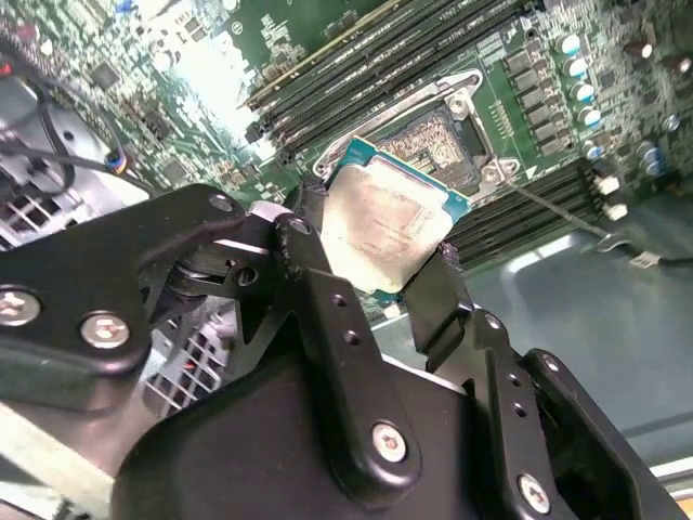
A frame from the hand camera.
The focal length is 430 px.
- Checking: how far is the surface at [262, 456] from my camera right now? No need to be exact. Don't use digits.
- six centimetres
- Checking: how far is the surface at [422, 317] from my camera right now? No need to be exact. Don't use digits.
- fourteen centimetres
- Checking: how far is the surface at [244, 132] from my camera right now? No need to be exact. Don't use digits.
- twenty-four centimetres
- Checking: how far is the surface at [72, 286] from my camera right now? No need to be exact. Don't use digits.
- six centimetres
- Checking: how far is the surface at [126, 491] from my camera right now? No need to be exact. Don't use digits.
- five centimetres
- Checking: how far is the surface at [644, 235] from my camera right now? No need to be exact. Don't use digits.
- twenty-four centimetres
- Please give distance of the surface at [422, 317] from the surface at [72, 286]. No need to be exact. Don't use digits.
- ten centimetres
